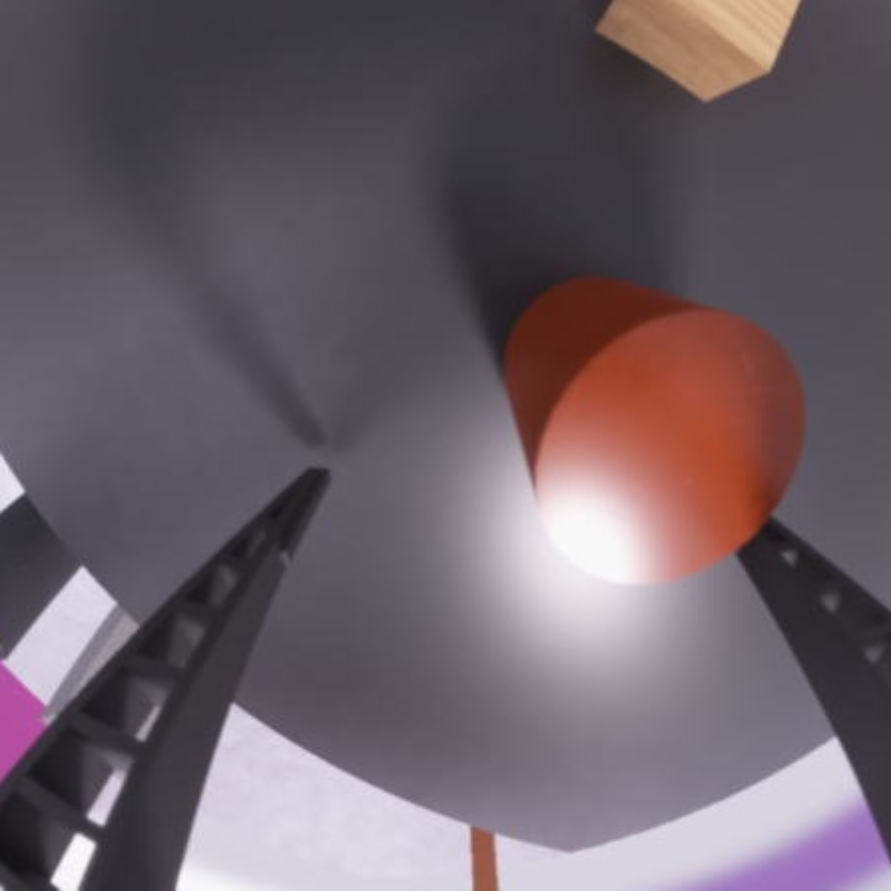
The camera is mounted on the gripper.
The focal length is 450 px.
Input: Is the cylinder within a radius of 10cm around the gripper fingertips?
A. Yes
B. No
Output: A
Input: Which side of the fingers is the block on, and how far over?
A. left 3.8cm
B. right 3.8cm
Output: B
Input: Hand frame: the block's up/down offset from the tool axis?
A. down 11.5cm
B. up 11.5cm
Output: B
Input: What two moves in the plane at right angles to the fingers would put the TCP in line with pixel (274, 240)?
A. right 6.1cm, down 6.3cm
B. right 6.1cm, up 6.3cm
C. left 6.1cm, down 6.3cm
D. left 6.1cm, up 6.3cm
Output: D
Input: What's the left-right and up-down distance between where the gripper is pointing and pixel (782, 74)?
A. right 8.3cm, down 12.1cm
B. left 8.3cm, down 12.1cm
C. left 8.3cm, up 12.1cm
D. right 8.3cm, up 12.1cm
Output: D
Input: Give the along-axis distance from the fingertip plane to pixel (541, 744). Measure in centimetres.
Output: 0.6cm
